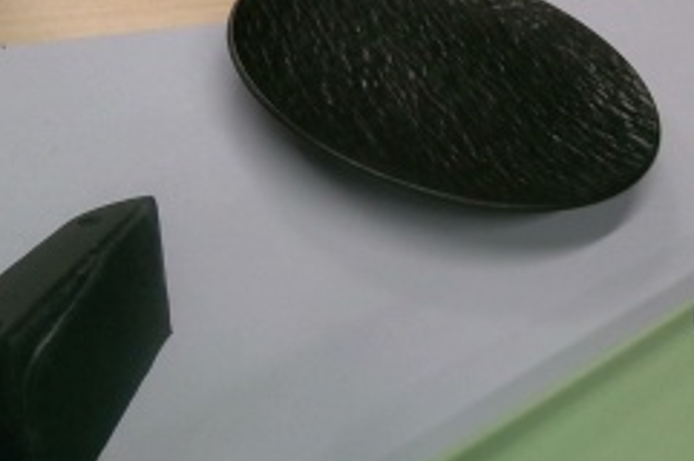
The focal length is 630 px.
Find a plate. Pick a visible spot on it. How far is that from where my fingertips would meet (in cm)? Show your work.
Where the fingertips would meet: pixel (425, 226), depth ≈ 11.4 cm
Plate: pixel (444, 76), depth ≈ 31.4 cm
Forward = object depth - fingertip depth = 31.4 - 11.4 = 20.0 cm
Right of the fingertips ≈ 2.7 cm
Down from the fingertips ≈ -6.2 cm
Straight-line distance = √(forward² + right² + down²) = √(20.0² + 2.7² + (-6.2)²) = 21.1 cm
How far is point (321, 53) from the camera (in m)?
0.298
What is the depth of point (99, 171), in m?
0.228
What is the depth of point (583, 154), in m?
0.279
